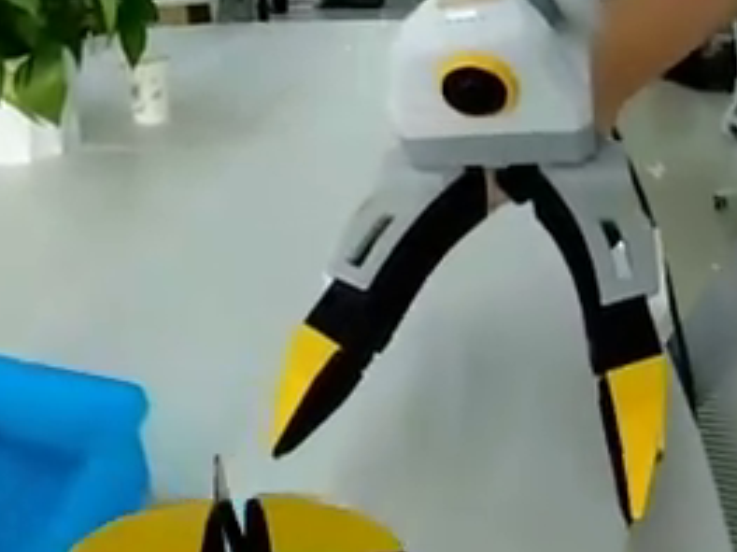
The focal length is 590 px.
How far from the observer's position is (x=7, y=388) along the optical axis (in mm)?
227

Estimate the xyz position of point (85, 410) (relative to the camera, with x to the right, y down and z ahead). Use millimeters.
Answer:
(-116, 59, 223)

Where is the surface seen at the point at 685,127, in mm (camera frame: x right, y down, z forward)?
(2164, -909, 3465)

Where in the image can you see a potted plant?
(9,9)

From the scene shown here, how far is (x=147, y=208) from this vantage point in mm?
483

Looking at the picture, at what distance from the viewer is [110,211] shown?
477 mm

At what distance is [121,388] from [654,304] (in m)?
0.198

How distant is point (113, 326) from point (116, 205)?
19.3 cm

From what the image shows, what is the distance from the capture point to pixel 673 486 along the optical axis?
0.243 m

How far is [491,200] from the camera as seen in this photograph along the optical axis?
0.242m

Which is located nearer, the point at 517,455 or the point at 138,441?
the point at 138,441

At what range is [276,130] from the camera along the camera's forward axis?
0.677 m

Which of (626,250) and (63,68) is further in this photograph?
(63,68)

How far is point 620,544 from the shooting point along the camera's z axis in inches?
8.59

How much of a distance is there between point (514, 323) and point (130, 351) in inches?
8.97

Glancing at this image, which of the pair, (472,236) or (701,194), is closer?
(472,236)

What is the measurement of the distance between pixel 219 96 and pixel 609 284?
2.495 feet

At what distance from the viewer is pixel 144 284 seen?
380 mm
